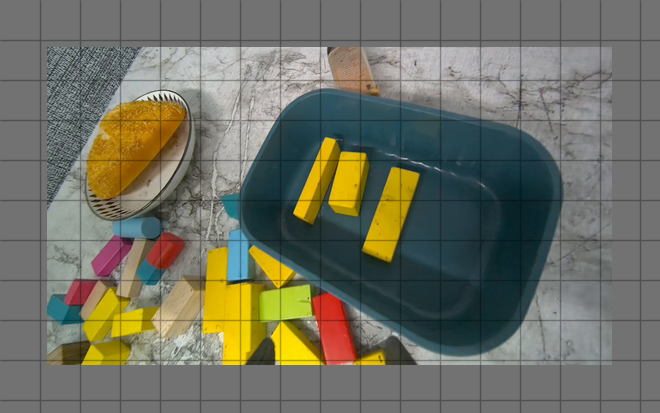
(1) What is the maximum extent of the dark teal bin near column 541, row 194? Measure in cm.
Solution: 24.6
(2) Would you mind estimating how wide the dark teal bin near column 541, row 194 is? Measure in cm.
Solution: 16.3
